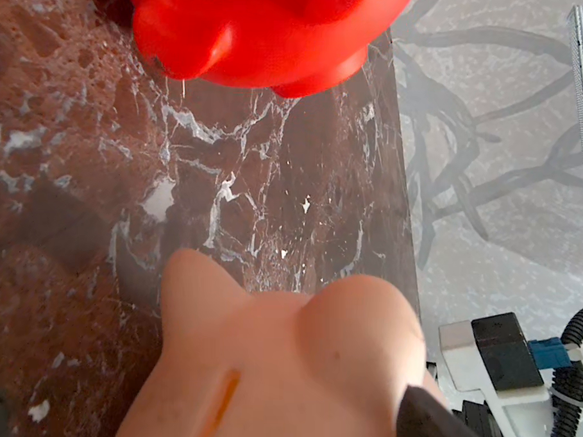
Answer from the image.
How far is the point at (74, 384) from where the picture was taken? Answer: 12.6 centimeters.
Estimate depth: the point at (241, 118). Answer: 22.8 centimeters.
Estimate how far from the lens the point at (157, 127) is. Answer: 16.3 centimeters.
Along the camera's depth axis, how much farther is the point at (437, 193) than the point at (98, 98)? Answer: 61.6 centimeters.
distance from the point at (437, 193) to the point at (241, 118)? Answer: 57.9 centimeters.
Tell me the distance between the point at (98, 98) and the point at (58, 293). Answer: 6.1 centimeters.
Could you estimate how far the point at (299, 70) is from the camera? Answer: 13.5 centimeters.
